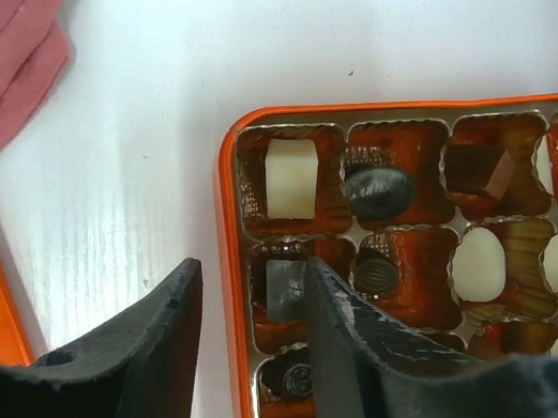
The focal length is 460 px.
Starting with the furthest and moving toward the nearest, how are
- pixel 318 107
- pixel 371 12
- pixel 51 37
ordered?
pixel 371 12 > pixel 51 37 > pixel 318 107

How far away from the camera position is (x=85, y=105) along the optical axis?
0.672 feet

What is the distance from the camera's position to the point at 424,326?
20.3cm

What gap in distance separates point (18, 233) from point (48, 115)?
0.178 feet

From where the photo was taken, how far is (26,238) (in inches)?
7.89

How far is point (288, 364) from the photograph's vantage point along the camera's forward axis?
0.203m

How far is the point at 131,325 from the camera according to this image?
0.090 meters

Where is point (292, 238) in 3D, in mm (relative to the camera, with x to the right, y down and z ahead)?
(6, 13, 197)

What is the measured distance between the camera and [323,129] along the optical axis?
18.1 centimetres

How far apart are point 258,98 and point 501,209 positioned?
12.0cm

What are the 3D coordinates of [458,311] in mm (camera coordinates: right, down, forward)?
(78, 45, 204)

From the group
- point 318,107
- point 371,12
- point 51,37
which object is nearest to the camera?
point 318,107

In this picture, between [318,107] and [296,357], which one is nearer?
[318,107]

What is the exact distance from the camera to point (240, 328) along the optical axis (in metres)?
0.169

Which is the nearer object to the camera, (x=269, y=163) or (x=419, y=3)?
(x=269, y=163)

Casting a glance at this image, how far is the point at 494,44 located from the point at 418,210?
0.347 ft

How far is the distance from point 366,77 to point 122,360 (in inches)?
7.65

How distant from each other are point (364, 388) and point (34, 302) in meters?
0.181

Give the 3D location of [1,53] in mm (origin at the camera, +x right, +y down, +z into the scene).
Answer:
(-114, -64, 184)

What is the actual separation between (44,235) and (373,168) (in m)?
0.148

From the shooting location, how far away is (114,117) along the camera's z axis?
0.680ft

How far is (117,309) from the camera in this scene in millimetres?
208

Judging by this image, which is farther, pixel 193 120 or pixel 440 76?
pixel 440 76
